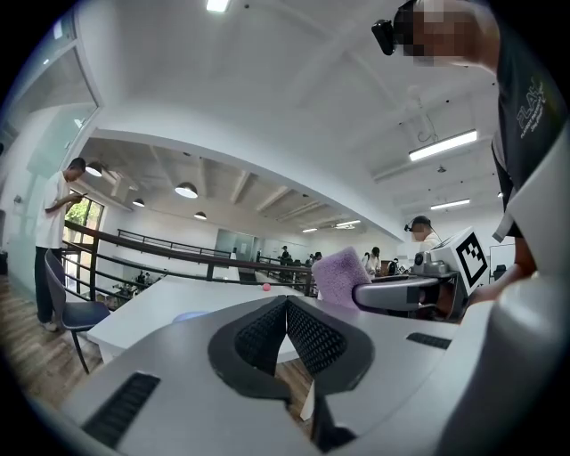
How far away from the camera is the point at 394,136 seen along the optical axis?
1987 mm

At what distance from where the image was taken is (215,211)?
617.3cm

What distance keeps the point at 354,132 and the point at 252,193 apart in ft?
15.124

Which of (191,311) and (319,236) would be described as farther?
(319,236)

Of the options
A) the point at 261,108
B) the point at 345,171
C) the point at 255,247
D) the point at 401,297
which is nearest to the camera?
the point at 401,297

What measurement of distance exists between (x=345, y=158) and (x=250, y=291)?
3168 millimetres

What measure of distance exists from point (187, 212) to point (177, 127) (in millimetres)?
5467

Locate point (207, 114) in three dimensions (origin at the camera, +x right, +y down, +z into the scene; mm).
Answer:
(-1053, -1599, 1368)

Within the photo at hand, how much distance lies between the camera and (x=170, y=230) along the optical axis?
5.219 metres

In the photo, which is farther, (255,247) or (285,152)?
(255,247)

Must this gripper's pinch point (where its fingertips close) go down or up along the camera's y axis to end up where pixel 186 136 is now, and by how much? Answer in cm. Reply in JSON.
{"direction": "up", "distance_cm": 116.8}

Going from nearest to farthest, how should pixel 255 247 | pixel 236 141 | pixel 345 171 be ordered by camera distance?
pixel 236 141 < pixel 345 171 < pixel 255 247

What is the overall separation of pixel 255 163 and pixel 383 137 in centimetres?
271.5

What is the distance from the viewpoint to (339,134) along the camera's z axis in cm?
245.7

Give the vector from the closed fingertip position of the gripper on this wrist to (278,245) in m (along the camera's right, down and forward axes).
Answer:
(-0.303, 0.716, 6.512)

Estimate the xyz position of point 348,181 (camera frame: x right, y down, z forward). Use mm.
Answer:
(1376, -1043, 2626)

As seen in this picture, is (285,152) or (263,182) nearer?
(285,152)

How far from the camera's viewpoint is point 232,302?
80.2 cm

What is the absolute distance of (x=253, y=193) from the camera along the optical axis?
5806 millimetres

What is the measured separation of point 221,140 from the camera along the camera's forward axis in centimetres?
142.1

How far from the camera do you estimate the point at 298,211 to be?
20.090 feet

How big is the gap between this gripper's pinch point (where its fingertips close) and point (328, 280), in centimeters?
6.6

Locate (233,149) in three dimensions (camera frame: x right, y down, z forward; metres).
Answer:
(-0.632, -1.014, 1.482)

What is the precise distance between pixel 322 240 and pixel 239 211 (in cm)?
461.9

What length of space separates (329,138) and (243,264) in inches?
115.08

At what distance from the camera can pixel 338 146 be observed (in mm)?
2644

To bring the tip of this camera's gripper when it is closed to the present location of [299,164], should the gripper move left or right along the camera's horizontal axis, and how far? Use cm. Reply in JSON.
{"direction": "right", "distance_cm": 23.5}
